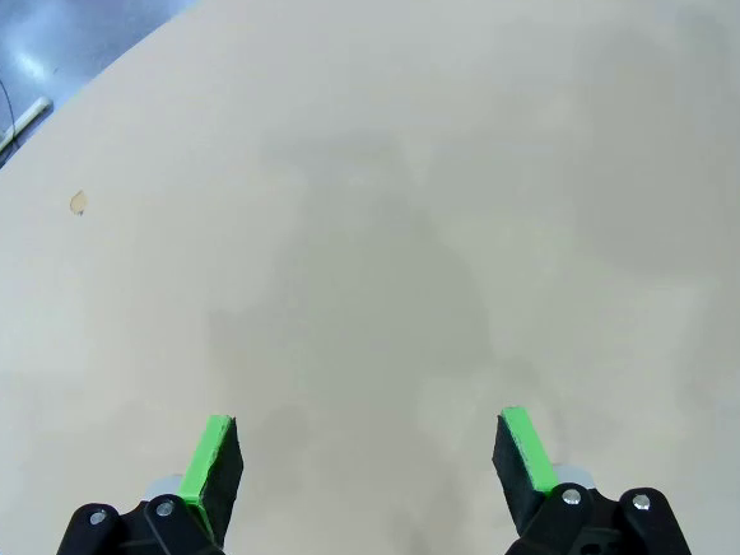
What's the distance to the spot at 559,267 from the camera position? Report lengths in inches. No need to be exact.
About 10 in.
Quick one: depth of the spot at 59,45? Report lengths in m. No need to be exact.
1.47 m.
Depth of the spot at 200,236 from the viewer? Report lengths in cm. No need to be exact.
Depth: 28 cm.
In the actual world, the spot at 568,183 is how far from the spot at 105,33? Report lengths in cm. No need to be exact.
Around 190 cm.
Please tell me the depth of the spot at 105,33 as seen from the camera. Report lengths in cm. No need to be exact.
Its depth is about 144 cm.
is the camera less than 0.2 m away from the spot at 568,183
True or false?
False
